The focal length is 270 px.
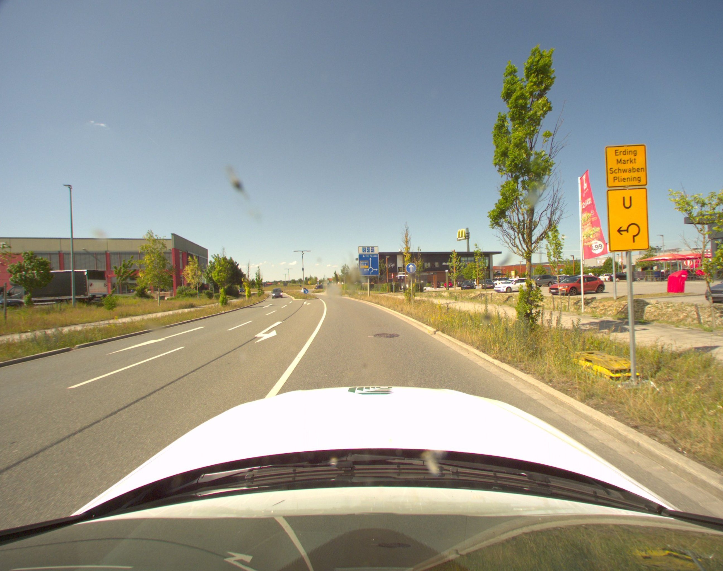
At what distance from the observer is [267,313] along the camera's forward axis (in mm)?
17626

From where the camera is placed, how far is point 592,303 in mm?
17641

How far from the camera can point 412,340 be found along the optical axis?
732 cm

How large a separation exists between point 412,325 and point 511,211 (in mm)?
4987

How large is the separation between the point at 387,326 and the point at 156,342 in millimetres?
7612

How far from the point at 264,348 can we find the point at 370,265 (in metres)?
26.4

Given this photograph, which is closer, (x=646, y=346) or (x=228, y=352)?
(x=646, y=346)

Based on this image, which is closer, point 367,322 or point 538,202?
point 538,202

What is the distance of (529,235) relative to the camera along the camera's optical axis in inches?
244

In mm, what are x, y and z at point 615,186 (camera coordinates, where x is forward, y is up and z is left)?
(3900, 1393, -3585)

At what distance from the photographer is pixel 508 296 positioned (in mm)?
25808

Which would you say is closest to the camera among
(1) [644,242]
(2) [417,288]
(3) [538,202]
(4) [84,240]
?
(1) [644,242]

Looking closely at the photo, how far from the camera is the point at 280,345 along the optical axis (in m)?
7.16

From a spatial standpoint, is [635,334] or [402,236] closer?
[635,334]

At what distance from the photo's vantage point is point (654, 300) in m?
15.1

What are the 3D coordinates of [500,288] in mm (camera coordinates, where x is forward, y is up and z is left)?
(29119, -479, -14451)

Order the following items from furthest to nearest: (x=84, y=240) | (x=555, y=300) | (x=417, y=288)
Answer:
(x=84, y=240) → (x=417, y=288) → (x=555, y=300)

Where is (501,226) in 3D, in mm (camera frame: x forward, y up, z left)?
(6484, 1349, -3237)

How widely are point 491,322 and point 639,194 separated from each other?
143 inches

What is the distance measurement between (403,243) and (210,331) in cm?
1060

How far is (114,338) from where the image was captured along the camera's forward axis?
980cm

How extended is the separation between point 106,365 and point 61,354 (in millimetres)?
3418

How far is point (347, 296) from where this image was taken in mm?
37746
